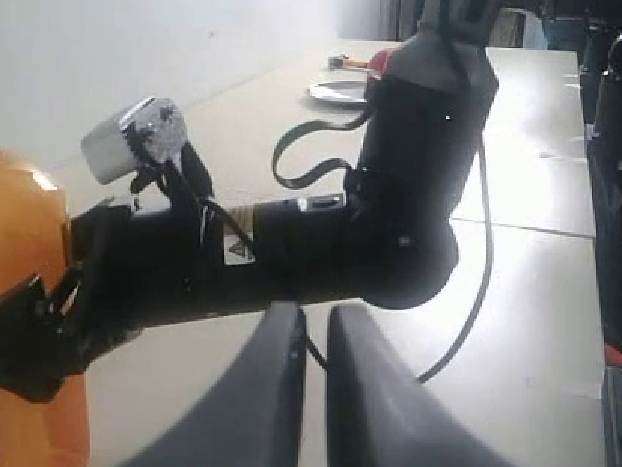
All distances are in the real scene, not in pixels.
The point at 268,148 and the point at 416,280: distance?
~0.703 m
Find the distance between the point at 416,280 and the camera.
~0.384 m
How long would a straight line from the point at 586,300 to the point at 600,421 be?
~0.172 m
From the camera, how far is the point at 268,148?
~1.062 m
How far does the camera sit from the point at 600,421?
~0.510 m
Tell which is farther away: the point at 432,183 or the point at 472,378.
the point at 472,378
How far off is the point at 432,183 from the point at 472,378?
~0.230 m
